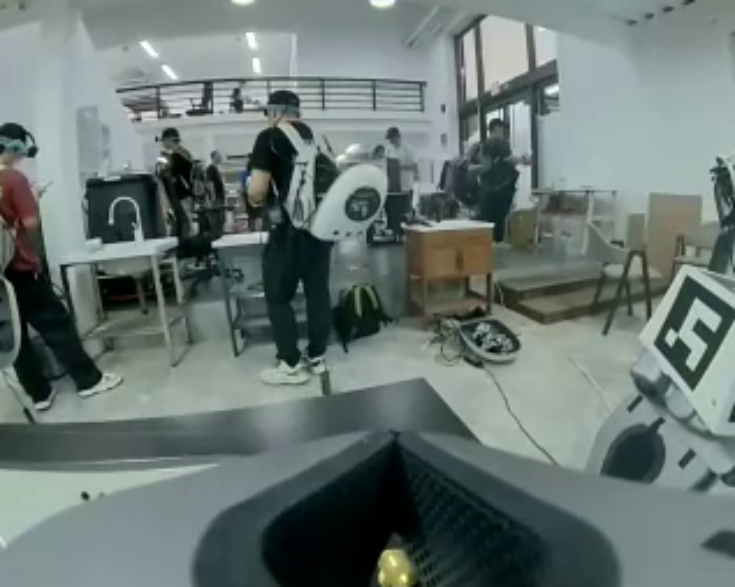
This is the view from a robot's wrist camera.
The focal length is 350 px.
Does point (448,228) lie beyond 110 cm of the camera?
yes
